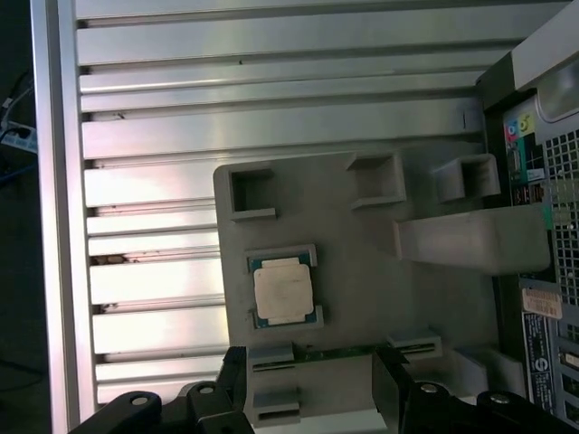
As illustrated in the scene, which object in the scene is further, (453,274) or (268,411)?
(453,274)

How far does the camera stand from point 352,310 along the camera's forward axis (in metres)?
0.29

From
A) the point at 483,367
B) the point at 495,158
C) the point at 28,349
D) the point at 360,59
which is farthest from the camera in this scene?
the point at 28,349

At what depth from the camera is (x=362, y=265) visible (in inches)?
11.40

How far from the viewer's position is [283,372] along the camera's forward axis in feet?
0.93

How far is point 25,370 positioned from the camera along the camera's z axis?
1.08m

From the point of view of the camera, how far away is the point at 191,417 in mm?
99

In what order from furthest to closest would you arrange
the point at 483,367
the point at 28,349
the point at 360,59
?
the point at 28,349, the point at 360,59, the point at 483,367

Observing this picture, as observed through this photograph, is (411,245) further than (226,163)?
No

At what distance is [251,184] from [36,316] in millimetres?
1130

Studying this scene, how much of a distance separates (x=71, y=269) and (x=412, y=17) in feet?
1.17

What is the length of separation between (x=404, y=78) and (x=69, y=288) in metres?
0.33

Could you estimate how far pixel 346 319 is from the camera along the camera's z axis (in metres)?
0.29

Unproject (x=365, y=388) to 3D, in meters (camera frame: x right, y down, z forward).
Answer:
(0.062, 0.133, 0.286)

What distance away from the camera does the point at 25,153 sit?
108.3 cm

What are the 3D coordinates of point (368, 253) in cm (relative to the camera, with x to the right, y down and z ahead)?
(6.5, 2.5, 29.0)

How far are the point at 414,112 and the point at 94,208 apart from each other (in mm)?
280

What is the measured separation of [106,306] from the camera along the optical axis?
29.2 centimetres

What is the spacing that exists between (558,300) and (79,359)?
36.1 centimetres

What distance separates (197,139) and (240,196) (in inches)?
2.68

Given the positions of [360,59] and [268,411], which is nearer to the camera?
[268,411]

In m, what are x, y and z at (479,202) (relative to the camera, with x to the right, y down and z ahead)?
(0.158, -0.016, 0.294)

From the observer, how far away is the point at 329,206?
0.29 meters
